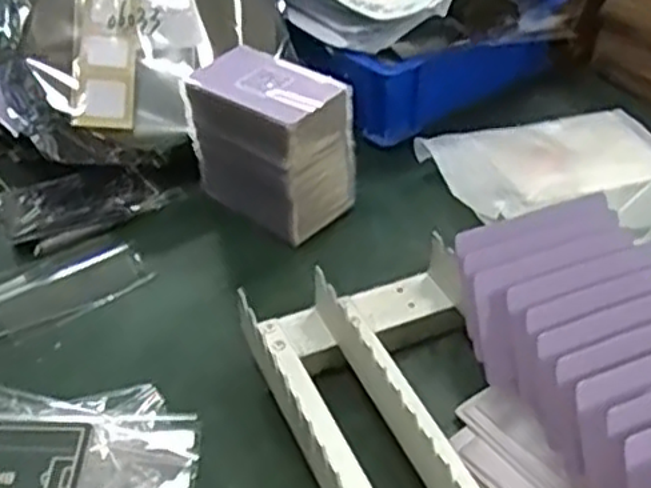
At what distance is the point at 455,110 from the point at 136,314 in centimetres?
29.8

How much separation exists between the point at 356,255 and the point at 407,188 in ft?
0.278

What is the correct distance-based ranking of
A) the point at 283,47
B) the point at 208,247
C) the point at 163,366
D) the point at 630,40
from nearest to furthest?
1. the point at 163,366
2. the point at 208,247
3. the point at 283,47
4. the point at 630,40

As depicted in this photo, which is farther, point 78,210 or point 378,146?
point 378,146

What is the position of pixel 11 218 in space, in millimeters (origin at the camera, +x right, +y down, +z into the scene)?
(-201, -17, 517)

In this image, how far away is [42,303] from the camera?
1.529 feet

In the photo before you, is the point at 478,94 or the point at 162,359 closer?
the point at 162,359

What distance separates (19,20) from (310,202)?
0.810 ft

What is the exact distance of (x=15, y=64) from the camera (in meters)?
0.554

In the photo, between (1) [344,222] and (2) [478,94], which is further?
(2) [478,94]

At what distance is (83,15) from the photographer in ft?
1.772

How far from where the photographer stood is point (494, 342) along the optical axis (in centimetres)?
36.5

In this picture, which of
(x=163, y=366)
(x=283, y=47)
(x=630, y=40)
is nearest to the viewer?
(x=163, y=366)

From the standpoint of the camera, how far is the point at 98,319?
45.5 centimetres

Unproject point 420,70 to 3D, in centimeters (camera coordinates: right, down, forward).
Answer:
(6.5, -11.9, 56.4)

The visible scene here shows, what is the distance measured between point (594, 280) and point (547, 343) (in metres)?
0.047

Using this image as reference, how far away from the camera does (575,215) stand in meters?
0.390

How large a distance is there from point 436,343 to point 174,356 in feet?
0.463

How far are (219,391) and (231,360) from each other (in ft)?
0.063

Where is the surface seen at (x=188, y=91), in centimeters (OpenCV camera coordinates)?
(-8.3, -9.2, 49.1)

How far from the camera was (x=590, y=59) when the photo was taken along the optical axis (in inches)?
26.20

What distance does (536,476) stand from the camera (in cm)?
37.6

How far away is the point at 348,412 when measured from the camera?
40.6 centimetres
